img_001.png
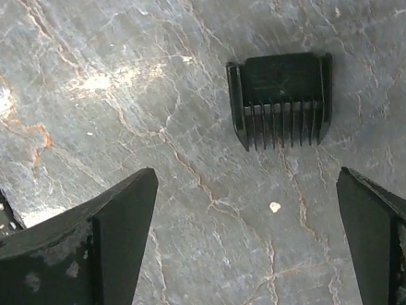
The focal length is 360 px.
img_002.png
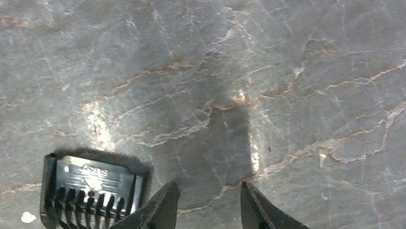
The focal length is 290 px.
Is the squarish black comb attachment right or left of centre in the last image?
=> left
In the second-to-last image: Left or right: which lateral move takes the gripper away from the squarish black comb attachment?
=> left
